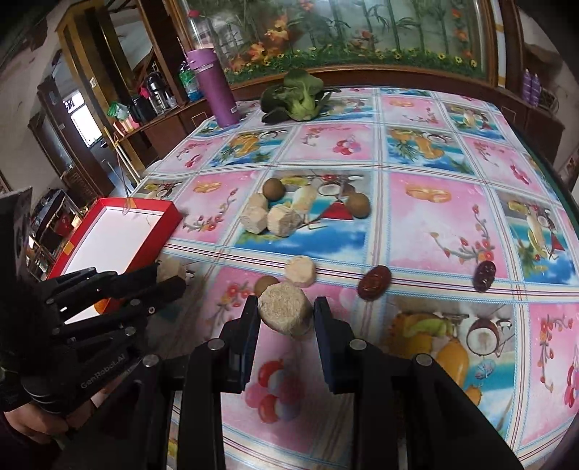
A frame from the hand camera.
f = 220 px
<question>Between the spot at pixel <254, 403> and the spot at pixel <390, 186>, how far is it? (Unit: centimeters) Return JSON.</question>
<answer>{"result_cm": 23.7}</answer>
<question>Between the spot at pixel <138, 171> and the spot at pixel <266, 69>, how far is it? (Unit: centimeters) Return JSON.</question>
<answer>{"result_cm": 156.2}</answer>
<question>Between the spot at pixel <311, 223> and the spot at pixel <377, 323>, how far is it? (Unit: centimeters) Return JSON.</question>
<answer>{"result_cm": 11.1}</answer>
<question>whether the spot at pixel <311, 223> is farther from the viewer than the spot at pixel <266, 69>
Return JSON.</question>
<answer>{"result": false}</answer>
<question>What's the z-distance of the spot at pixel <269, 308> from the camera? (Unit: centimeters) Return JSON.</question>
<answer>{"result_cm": 11.0}</answer>
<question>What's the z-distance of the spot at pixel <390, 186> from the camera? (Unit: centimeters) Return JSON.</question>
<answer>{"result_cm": 21.7}</answer>
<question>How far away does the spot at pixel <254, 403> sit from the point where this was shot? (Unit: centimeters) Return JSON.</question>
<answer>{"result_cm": 12.2}</answer>
